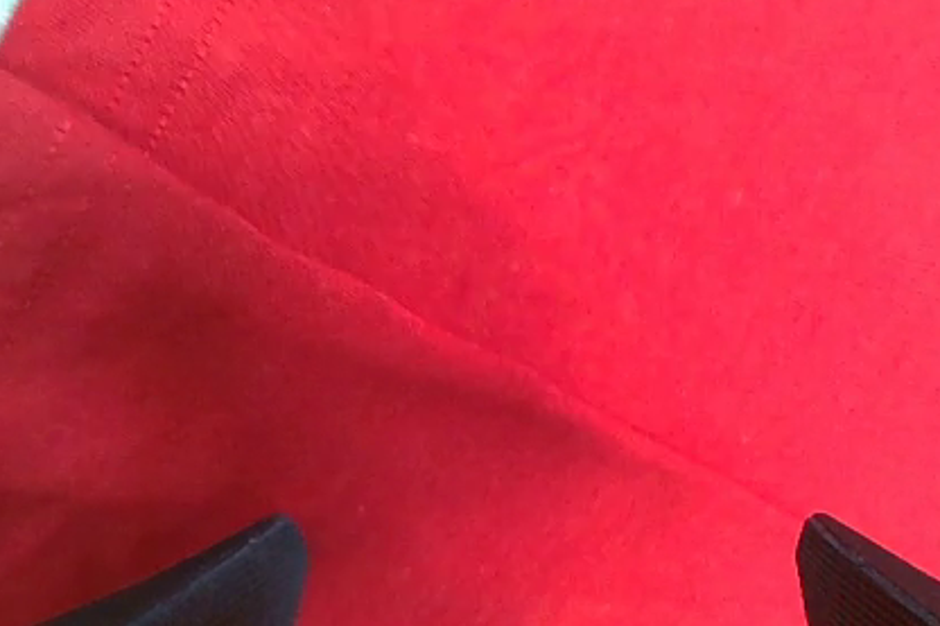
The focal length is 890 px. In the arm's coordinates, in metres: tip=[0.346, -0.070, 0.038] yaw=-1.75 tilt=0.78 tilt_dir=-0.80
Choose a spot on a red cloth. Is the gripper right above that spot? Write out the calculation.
Red cloth: at (545, 233)
Going straight down, the gripper lands at: (485, 495)
Offset right in the picture ≈ 0.014 m
Offset up in the picture ≈ 0.048 m
Picture right, in the arm's axes = (cos(yaw), sin(yaw)) = (cos(-1.75), sin(-1.75)) = (-0.178, -0.984)
Picture up, in the arm's axes = (-sin(yaw), cos(yaw)) = (0.984, -0.178)
Move = offset right × picture right + offset up × picture up = 0.014 × (-0.178, -0.984) + 0.048 × (0.984, -0.178) = (0.045, -0.022) m
New position = tip + move = (0.346, -0.070) + (0.045, -0.022) = (0.391, -0.092) m
Length of the move = √(0.045² + (-0.022)²) = 0.050 m
Lined up (within 0.02 m)? 0.050 ≥ 0.02, so no
